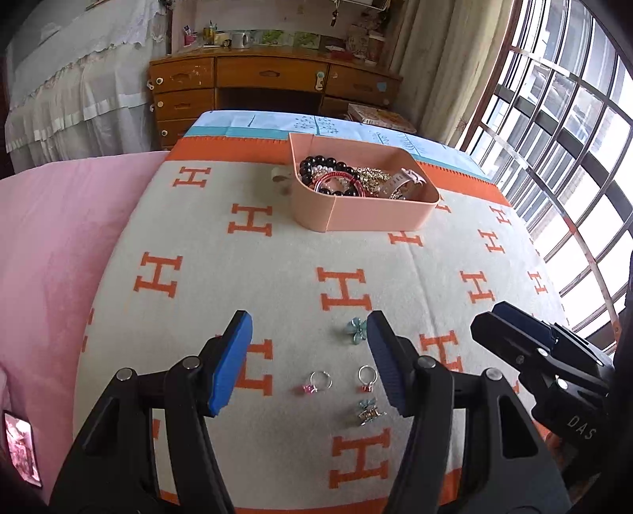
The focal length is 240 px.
The distance between the camera and the surface at (168, 100) comes out to 86 centimeters.
The estimated depth of the surface at (257, 444) from the camera is 13 centimeters.
Seen from the camera, the surface at (197, 401) lies at a depth of 6 centimeters.
